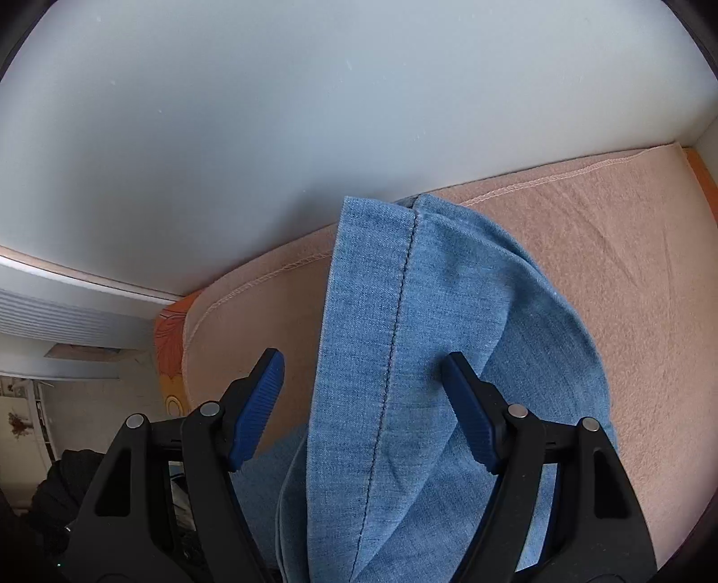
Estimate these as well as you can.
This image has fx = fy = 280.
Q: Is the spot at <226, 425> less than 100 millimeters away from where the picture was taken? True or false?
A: True.
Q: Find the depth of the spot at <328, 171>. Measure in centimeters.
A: 11.5 centimeters.
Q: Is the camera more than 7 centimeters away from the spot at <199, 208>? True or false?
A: True.
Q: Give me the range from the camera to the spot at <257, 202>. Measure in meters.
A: 0.120 meters.
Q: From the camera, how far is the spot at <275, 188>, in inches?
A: 4.5 inches.
